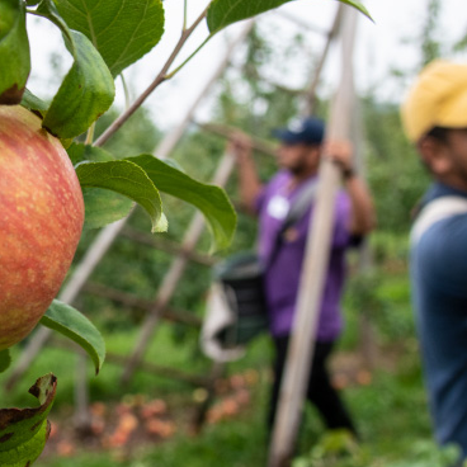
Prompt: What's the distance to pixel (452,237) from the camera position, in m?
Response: 2.31 m

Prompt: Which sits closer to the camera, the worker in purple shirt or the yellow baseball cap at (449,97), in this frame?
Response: The yellow baseball cap

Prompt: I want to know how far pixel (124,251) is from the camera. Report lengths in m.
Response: 5.09 m

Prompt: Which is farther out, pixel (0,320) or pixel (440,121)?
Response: Pixel (440,121)

